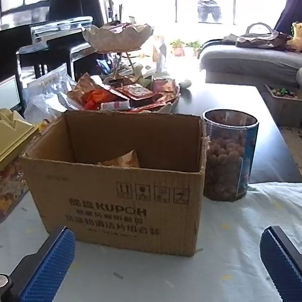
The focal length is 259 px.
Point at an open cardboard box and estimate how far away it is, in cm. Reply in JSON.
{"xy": [122, 197], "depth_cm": 29.1}
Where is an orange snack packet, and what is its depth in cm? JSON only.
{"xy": [124, 159], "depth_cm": 41.6}
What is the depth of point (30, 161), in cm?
28.6
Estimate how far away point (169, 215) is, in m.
0.297
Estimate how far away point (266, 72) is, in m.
1.728
